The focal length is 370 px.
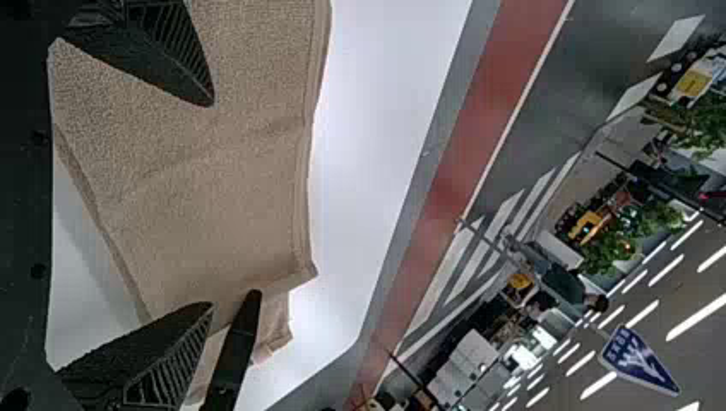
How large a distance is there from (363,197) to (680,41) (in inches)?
315.42

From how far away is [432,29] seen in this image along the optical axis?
375 millimetres

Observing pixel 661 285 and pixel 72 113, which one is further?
pixel 661 285

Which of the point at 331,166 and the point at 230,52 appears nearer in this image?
the point at 230,52

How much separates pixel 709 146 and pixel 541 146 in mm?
5171

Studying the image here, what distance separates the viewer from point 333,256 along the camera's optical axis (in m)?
0.53

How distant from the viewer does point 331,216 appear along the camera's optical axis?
1.534 ft

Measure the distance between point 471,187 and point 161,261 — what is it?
10.658ft

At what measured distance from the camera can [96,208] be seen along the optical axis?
25.4cm

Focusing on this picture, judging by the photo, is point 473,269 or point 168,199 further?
point 473,269

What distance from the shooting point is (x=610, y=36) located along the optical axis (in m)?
3.44

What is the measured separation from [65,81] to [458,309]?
7320 millimetres

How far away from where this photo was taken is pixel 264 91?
28.8 cm

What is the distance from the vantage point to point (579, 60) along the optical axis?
3.27 m

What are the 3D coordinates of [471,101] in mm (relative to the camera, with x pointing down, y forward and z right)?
(-642, 2326, 681)

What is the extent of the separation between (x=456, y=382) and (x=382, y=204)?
9.09 m

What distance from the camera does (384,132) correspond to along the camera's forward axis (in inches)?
17.02

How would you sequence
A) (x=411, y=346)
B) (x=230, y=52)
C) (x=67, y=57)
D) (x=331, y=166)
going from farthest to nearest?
1. (x=411, y=346)
2. (x=331, y=166)
3. (x=230, y=52)
4. (x=67, y=57)

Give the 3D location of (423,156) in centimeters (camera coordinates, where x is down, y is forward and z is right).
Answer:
(-29.6, 232.5, 37.9)

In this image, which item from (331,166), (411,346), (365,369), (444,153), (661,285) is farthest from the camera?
(661,285)

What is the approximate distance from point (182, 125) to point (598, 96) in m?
5.37

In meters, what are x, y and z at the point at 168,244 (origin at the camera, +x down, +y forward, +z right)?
(0.034, 0.314, -0.165)

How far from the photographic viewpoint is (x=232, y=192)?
32.6cm
